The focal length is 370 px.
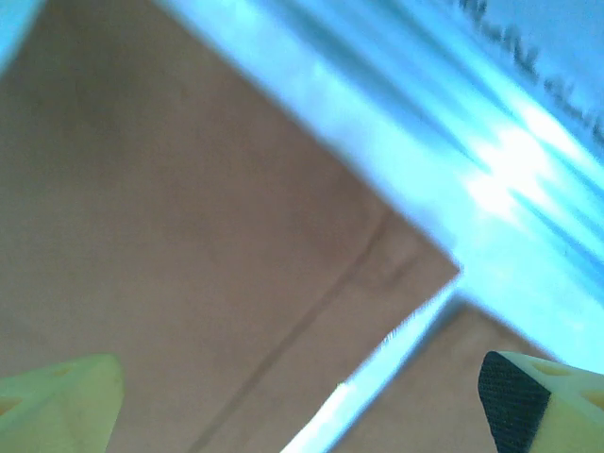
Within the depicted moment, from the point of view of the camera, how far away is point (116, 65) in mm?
134

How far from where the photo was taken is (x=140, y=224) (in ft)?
0.484

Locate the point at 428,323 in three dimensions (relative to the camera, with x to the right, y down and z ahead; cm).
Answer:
(5.7, 4.2, 16.6)

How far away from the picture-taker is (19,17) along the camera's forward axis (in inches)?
5.08

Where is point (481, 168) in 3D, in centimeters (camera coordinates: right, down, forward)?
(7.9, -2.7, 16.2)

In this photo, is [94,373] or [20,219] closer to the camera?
[94,373]

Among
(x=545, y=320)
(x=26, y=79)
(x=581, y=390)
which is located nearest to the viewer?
(x=581, y=390)

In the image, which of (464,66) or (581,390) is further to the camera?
(464,66)

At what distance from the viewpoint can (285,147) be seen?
14.5 centimetres

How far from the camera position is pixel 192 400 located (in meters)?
0.166

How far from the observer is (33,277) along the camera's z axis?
14.9 cm

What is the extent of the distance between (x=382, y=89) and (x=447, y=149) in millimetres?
38

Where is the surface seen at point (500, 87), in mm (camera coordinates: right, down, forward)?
(90, -65, 167)

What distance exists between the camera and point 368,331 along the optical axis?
0.165 meters

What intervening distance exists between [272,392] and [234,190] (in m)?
0.093

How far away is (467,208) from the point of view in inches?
6.13

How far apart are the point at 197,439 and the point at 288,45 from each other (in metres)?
0.174

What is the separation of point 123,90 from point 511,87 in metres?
0.166

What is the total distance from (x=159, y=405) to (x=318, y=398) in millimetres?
72

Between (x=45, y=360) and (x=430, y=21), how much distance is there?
22.2 cm

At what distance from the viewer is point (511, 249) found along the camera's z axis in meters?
0.162

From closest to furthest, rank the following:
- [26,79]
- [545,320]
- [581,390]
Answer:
1. [581,390]
2. [26,79]
3. [545,320]

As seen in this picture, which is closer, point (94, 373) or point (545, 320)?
point (94, 373)
